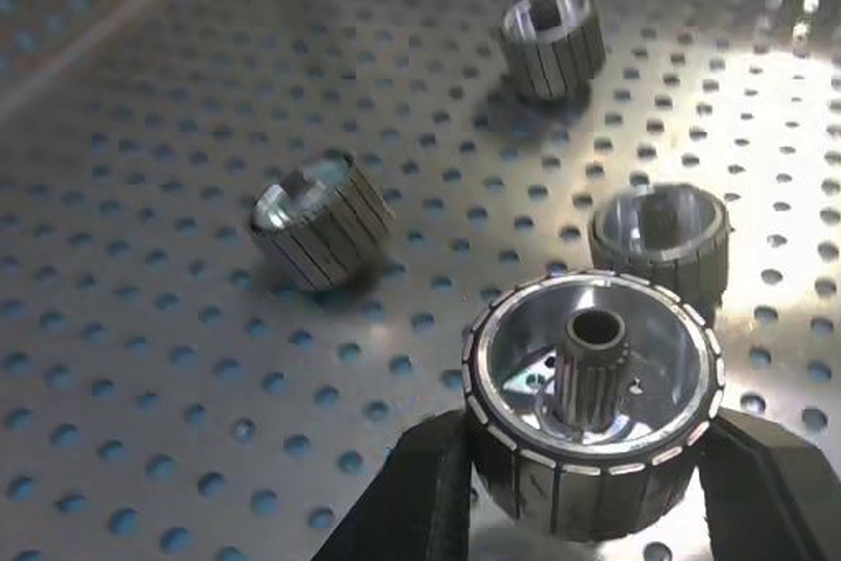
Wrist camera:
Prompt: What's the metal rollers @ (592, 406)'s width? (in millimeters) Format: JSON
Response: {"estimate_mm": 36}

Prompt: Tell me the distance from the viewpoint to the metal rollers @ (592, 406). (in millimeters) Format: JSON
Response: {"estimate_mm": 96}

